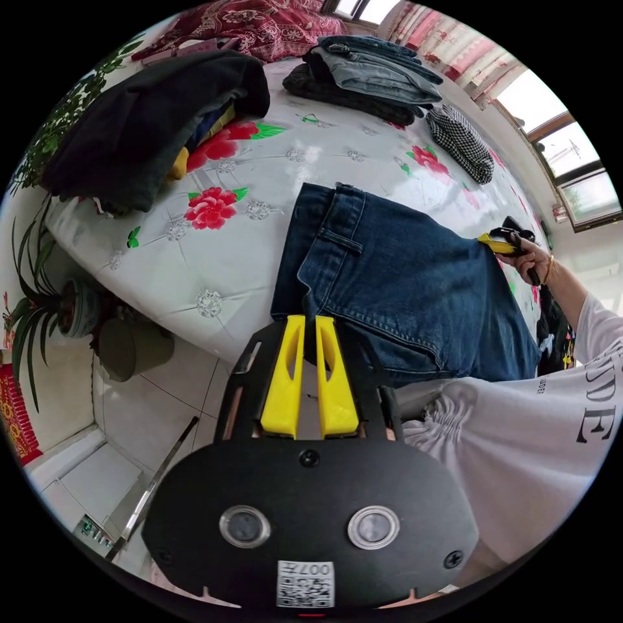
- Give me the depth of the tiled floor at (169,402). Give it in mm. Roughly is fine.
= 1006
- From where this photo was taken, how far away is the point at (213,398)? Give it in mm. Roughly is fine.
= 1074
- how far away is the point at (206,271) from the camera in this shot
Give it in mm. Roughly is fine.
= 231
- Using depth, how far is the point at (249,255) from the tiled floor at (169,402)? Give it in mm. Roughly is fine.
= 1442
- Who's closer to the camera, the point at (204,189) or the point at (196,372)?
= point at (204,189)
- So is the point at (446,224) further from the camera than 690 mm, would you say?
= Nope
- Is it more than 460 mm from the camera to the point at (249,255)?
= Nope
- How far is the point at (206,271) away from the point at (213,398)? Give it in mm. Roughly is fine.
= 1183
